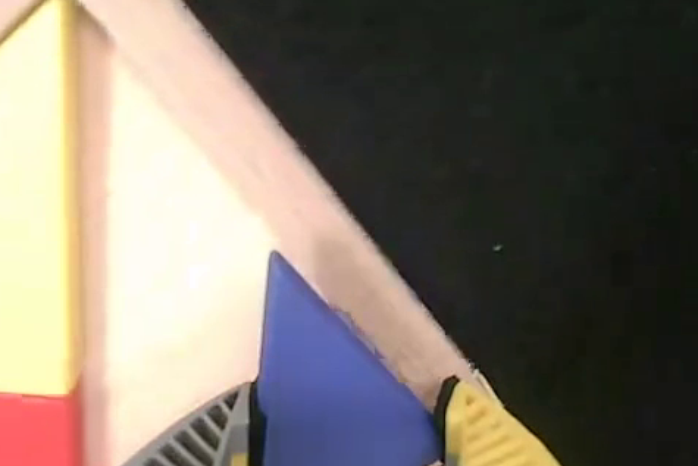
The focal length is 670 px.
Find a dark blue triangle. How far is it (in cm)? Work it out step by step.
Position in the image: (324, 387)
Edges: (262, 418), (434, 426)
Apparent size = sqrt((434 - 262)**2 + (426 - 418)**2) = 172 px
Actual size ~ 3.2 cm
Distance from the camera = focal length * actual size / apparent size = 670 * 3.2 / 172 = 12.5 cm
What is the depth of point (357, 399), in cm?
12.3
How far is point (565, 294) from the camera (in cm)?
13.9
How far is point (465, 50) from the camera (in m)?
0.12
